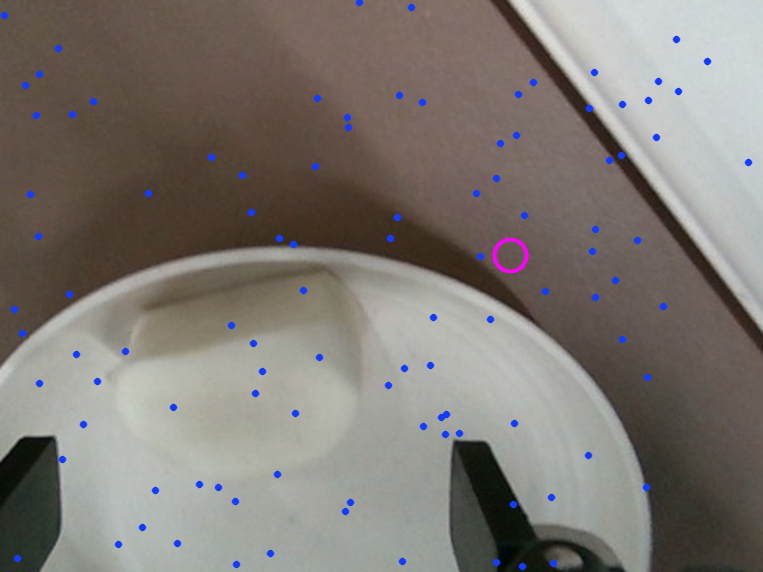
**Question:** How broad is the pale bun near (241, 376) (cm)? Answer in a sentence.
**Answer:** It measures about 6.7 cm.

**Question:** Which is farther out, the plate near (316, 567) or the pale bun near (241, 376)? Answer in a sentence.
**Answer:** The more distant is the plate.

